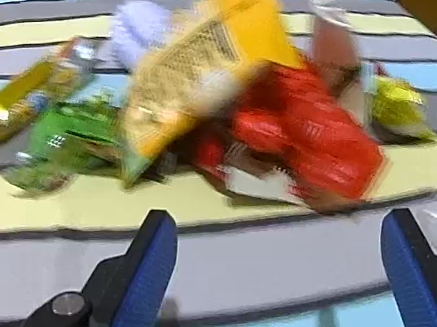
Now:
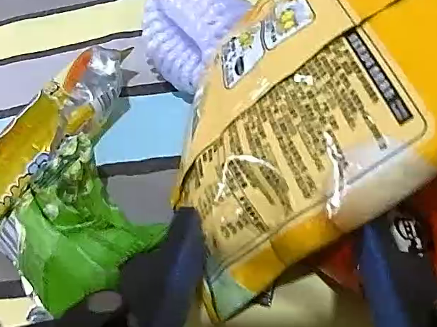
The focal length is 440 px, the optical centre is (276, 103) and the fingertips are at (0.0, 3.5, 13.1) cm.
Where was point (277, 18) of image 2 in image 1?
[187, 20]
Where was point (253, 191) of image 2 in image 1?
[153, 102]
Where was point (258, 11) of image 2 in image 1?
[180, 18]
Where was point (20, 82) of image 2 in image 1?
[22, 60]
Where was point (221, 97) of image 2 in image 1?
[148, 60]
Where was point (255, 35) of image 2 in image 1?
[175, 29]
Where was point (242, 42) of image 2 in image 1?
[166, 33]
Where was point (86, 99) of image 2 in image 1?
[70, 67]
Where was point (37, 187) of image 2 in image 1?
[35, 104]
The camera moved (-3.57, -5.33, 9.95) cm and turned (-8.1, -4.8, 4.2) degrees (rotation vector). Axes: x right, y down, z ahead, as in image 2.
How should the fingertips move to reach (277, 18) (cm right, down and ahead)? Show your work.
Match in image 1: (187, 20)
Lens distortion: small
Corrected for the turn = (187, 20) rotated by (8.1, 4.8, -4.2) degrees = (214, -39)
Shift in x = 214 - 277 = -63 px
Pixels from centre = 214 - 276 = -62 px
Depth = (focal length * move right - pixels from centre * move ahead) / shift = (440 * (-3.57) - (-62) * 9.95) / (-63) = (-1570.8 - (-616.9)) / (-63) = -953.9 / (-63) = 15.1 cm
Right of the camera = (x - centre x) * depth / focal length = (277 - 276) * 15.1 / 440 = 0.0 cm
Down from the camera = (y - centre y) * depth / focal length = (18 - 103) * 15.1 / 440 = -2.9 cm
From the fingertips = (right, down, depth) - fingertips = (0.0, -2.9, 15.1) - (0.0, 3.5, 13.1) = (0.0, -6.4, 2.0) cm
Between the fingers? no
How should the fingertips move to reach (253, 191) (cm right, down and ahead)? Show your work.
Match in image 1: (153, 102)
Lens distortion: small
Corrected for the turn = (153, 102) rotated by (8.1, 4.8, -4.2) degrees = (189, 48)
Shift in y = 48 - 191 = -143 px
Pixels from centre = 48 - 103 = -55 px
Depth = (focal length * move down - pixels from centre * move ahead) / shift = (440 * (-5.33) - (-55) * 9.95) / (-143) = (-2345.2 - (-547.25)) / (-143) = -1797.95 / (-143) = 12.6 cm
Right of the camera = (x - centre x) * depth / focal length = (253 - 276) * 12.6 / 440 = -0.7 cm
Down from the camera = (y - centre y) * depth / focal length = (191 - 103) * 12.6 / 440 = 2.5 cm
From the fingertips = (right, down, depth) - fingertips = (-0.7, 2.5, 12.6) - (0.0, 3.5, 13.1) = (-0.7, -1.0, -0.5) cm
Between the fingers? maybe
